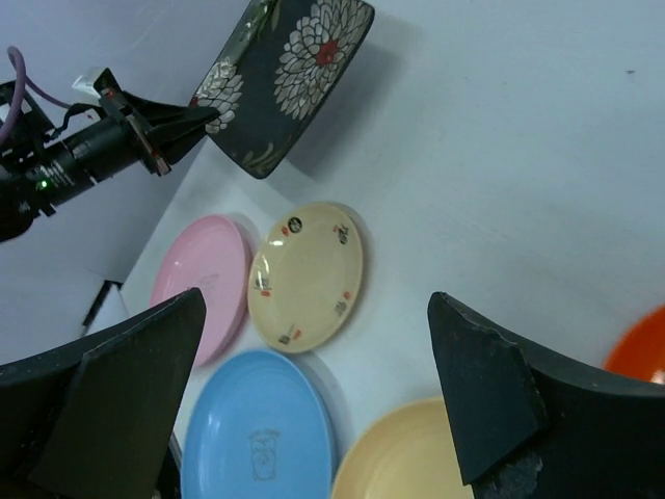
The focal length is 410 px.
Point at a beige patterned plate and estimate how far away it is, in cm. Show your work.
Location: (307, 276)
Opposite edges: (292, 354), (319, 203)
Size in the image = sqrt((319 - 292)**2 + (354 - 203)**2) = 153 px
Physical size ~ 15.2 cm
Distance = focal length * physical size / size in the image = 410 * 15.2 / 153 = 40.7 cm
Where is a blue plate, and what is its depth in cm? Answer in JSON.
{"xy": [260, 437], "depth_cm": 39.1}
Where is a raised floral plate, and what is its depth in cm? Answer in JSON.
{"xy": [291, 73], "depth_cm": 41.7}
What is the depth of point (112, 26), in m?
0.538
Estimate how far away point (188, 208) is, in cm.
62.0
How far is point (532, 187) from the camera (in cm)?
29.7
